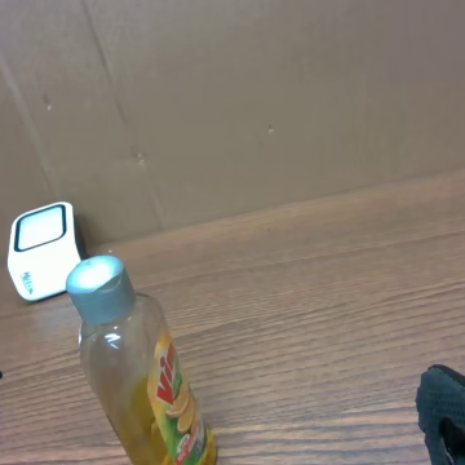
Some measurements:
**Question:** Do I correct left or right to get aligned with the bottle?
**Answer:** Left.

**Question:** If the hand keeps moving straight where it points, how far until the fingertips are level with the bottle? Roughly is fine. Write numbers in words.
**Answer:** Ten centimetres.

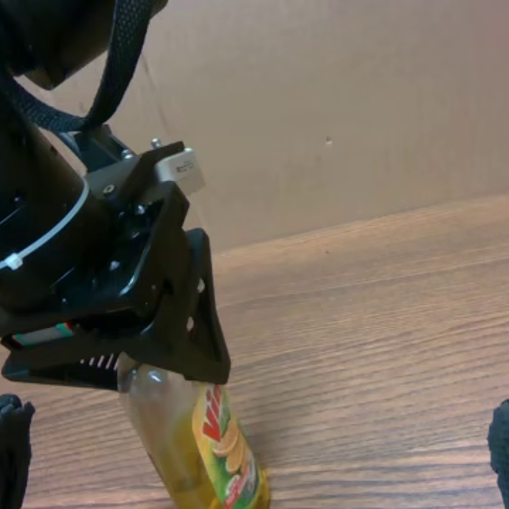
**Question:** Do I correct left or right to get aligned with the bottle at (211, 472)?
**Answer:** Left.

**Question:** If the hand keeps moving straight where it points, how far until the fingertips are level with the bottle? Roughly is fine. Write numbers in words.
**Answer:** Ten centimetres.

